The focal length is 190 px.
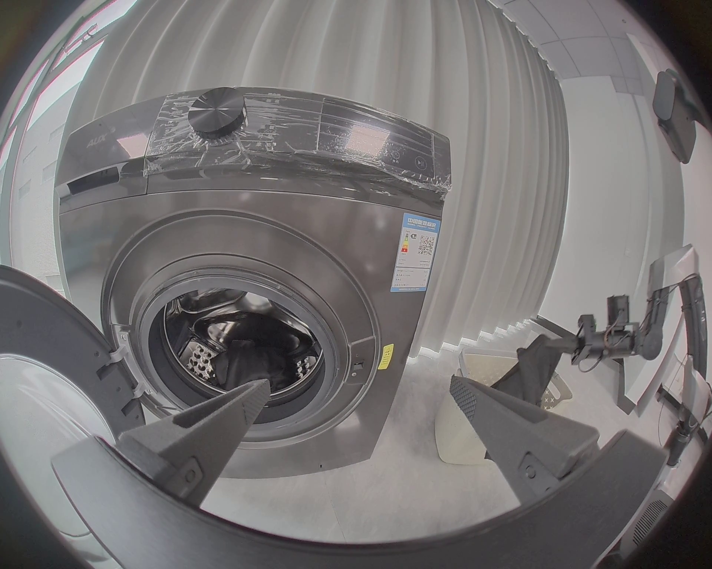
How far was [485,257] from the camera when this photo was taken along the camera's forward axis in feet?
3.037

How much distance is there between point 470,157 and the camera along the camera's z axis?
2.284 ft

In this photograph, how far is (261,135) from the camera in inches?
5.85

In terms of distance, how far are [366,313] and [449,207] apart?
720 millimetres

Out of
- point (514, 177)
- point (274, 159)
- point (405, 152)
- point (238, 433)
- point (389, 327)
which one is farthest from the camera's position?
point (514, 177)

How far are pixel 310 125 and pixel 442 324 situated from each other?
1064mm

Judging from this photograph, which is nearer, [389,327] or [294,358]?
[389,327]

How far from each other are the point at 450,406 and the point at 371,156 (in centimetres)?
69.8

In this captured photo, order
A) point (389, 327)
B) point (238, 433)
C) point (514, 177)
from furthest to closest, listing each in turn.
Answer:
point (514, 177)
point (389, 327)
point (238, 433)

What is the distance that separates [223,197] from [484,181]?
1043 millimetres

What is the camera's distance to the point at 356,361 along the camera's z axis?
30.4 cm

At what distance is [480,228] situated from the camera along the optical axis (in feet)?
2.821

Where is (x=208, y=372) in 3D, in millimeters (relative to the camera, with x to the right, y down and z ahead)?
(-384, 232, 401)

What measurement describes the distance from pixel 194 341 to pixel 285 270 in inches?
19.10

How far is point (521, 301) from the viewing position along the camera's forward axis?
4.266 ft

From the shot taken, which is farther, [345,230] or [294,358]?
[294,358]

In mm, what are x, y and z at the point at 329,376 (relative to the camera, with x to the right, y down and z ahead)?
(-43, 152, 294)

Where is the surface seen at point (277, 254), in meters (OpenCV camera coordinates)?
(-0.089, -0.034, 0.209)

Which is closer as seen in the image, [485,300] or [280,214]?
[280,214]

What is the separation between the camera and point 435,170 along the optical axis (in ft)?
0.716

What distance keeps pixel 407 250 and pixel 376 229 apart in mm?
55

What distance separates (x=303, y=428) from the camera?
0.331 metres

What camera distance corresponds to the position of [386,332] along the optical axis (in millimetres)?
294
